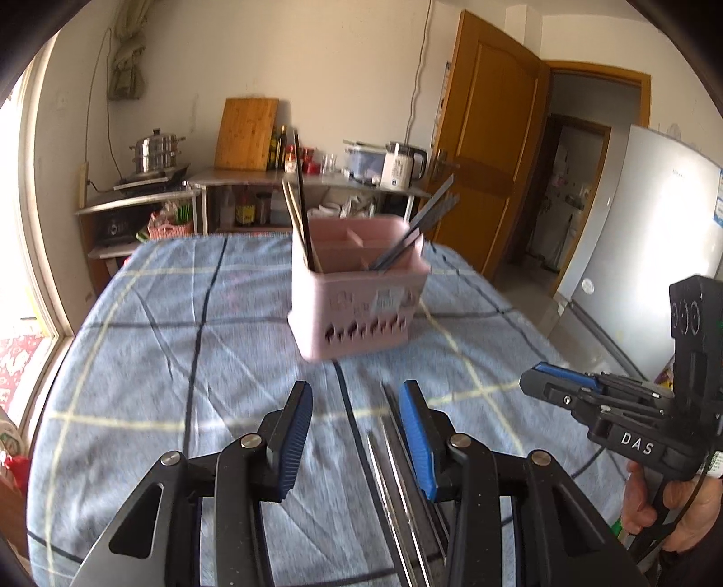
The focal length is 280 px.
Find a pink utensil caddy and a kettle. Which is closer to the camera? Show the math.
Pink utensil caddy: pixel (347, 308), depth: about 29.3 cm
Kettle: pixel (400, 156), depth: about 115.3 cm
Compare the depths: 29.3 < 115.3
Closer to the camera: pink utensil caddy
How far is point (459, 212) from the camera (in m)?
1.528
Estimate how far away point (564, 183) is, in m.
2.572
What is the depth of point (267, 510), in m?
0.170
